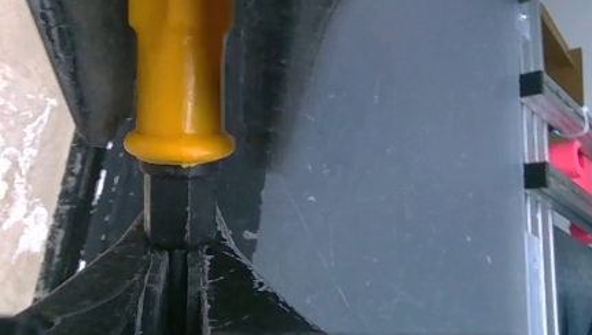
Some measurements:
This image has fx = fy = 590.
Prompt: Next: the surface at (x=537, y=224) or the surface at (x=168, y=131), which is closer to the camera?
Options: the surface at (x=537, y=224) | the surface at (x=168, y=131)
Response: the surface at (x=168, y=131)

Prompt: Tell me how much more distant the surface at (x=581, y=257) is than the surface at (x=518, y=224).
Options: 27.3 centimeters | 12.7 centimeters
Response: 27.3 centimeters

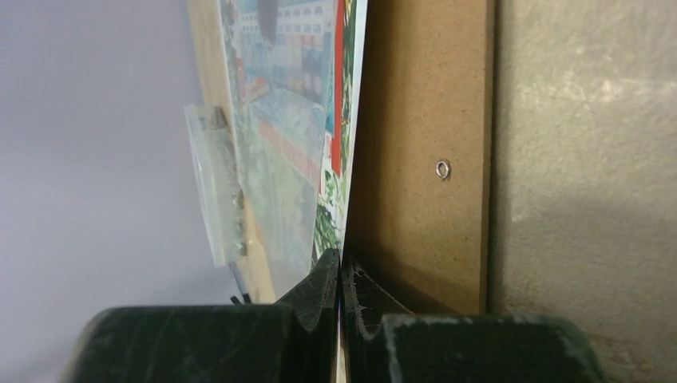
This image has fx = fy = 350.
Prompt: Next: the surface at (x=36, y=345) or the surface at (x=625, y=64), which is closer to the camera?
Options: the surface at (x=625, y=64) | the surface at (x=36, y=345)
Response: the surface at (x=625, y=64)

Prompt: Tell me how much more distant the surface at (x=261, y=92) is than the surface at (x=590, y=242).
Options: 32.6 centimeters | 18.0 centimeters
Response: 18.0 centimeters

